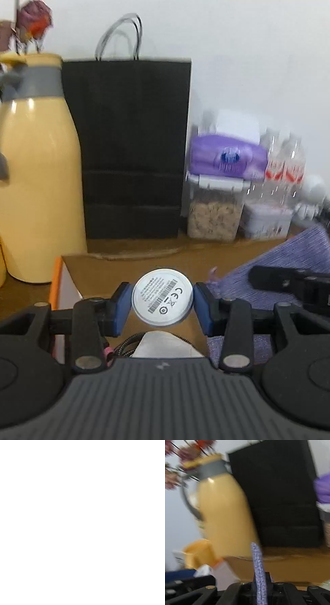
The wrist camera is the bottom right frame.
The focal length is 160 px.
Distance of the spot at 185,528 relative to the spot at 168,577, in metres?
Estimated: 0.874 metres.
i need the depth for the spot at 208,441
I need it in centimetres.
Its depth is about 38.9 centimetres.
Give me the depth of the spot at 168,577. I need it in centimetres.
That's 17.2 centimetres.
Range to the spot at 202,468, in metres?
Depth: 0.379 metres.
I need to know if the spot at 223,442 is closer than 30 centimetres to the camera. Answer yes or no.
No
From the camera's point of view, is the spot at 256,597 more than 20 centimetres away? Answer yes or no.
No
